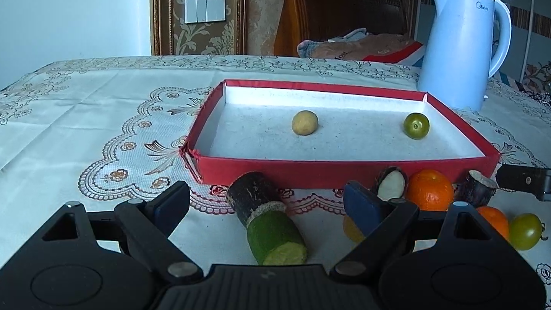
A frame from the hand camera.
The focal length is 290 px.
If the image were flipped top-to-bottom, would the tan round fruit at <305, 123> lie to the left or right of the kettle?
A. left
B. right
A
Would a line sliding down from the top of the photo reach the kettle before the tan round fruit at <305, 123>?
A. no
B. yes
B
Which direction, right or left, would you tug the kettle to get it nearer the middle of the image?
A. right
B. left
B
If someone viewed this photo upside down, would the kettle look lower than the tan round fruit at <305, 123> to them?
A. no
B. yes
B
